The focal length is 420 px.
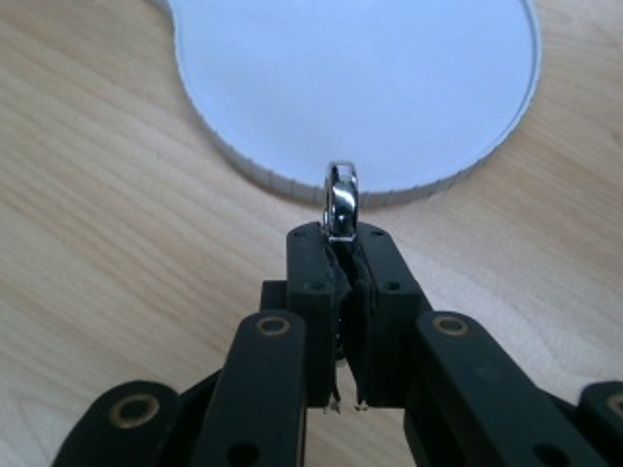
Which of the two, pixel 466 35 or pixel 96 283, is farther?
pixel 466 35

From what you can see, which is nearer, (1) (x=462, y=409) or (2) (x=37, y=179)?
(1) (x=462, y=409)

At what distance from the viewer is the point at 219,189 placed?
0.185 metres

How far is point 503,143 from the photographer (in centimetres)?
18.8

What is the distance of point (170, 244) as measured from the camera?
17.8 centimetres

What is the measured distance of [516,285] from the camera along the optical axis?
0.580 ft

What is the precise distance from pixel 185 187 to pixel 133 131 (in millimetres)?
39

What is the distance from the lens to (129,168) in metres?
0.187

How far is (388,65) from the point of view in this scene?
0.195 metres

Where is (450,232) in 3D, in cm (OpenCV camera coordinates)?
(5.9, 0.0, 18.3)

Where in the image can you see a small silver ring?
[339, 201]

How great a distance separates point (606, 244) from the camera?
0.602ft

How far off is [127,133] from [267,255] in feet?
0.289

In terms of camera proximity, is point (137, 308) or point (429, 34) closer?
point (137, 308)

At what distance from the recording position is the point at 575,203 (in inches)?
7.43

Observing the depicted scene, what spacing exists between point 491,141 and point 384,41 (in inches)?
2.68

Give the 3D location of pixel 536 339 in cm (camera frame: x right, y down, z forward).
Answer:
(9.0, 4.2, 17.1)

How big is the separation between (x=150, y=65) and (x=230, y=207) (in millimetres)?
85
